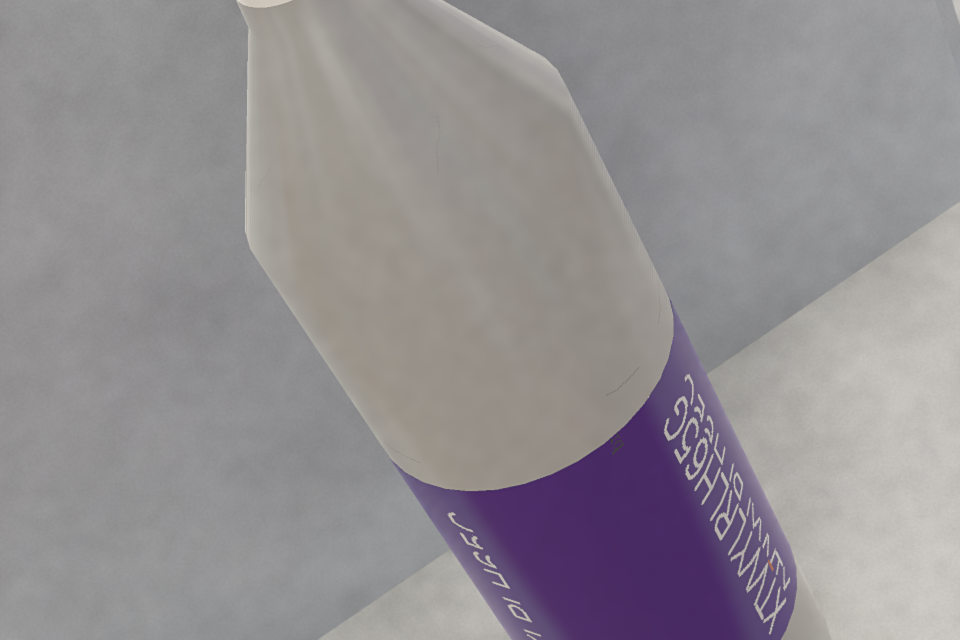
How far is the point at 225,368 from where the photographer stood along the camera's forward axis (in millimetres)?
650

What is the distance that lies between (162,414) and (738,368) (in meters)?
0.215

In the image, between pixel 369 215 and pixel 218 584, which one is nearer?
pixel 369 215

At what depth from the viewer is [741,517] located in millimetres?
572

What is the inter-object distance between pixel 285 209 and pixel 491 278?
5.1cm

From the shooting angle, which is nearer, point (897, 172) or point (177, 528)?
point (177, 528)

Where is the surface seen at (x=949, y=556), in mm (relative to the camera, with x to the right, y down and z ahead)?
(149, 75, 646)

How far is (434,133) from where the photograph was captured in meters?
0.465

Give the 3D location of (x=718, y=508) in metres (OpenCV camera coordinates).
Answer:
(0.066, 0.052, 0.560)

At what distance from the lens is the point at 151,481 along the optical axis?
2.169 ft

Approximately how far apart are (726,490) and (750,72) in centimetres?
17.4

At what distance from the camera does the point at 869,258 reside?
746 mm

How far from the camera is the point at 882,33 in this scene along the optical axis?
0.693 meters

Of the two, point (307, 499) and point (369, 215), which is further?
point (307, 499)

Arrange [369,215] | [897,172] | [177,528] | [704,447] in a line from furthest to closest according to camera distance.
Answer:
1. [897,172]
2. [177,528]
3. [704,447]
4. [369,215]

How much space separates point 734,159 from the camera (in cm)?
69.4

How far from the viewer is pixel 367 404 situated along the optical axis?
0.518 meters

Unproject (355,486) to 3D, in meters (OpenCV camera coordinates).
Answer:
(-0.043, 0.057, 0.699)

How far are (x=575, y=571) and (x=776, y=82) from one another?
0.216 m

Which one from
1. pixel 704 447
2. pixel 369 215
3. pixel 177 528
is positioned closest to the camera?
pixel 369 215

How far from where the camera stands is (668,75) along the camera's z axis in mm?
664

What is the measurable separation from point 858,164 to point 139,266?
0.858 ft

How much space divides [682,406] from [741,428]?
18.3cm
